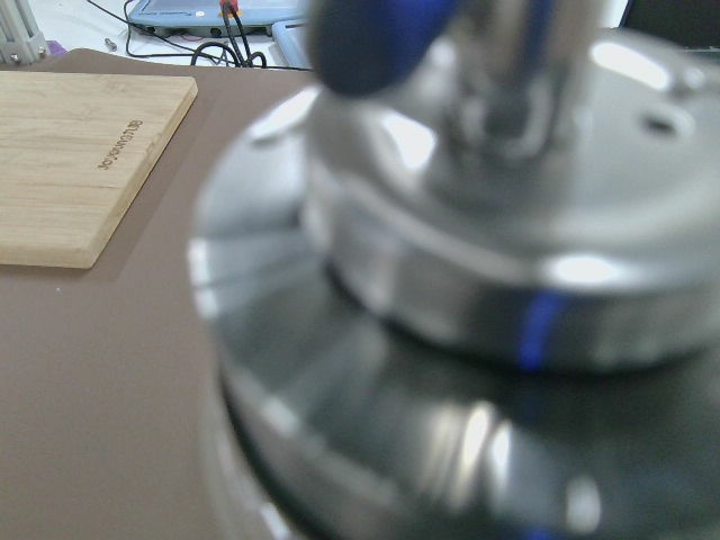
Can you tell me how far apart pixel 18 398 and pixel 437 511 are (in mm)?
224

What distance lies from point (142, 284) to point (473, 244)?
8.13 inches

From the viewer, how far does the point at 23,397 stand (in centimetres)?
26.5

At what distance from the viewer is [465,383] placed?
192 mm

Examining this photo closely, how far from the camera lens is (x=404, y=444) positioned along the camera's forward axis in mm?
174

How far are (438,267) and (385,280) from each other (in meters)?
0.023

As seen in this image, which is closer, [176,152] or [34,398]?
[34,398]

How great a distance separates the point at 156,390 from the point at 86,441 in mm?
38

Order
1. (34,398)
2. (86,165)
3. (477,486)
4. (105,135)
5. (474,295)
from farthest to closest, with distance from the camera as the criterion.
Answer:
(105,135), (86,165), (34,398), (474,295), (477,486)

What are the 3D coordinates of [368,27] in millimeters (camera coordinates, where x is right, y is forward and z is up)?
(3, 197, 91)

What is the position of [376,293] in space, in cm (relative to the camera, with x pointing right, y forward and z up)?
(0.6, 22.5, -1.1)

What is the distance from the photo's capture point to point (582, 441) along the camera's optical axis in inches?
6.94

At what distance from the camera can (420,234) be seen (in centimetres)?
22.6

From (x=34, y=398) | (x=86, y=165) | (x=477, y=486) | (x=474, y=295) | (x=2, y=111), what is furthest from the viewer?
(x=2, y=111)

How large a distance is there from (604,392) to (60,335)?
0.279 metres

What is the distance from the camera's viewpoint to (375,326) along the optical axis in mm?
217

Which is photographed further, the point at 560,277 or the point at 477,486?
the point at 560,277

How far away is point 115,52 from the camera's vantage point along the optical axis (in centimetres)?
82.3

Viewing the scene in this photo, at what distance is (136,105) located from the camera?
447 millimetres

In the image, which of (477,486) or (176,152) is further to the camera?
(176,152)

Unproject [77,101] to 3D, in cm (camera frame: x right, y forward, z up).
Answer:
(-24.7, 45.1, 14.5)

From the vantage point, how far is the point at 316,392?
19.4cm

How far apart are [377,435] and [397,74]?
15.0cm
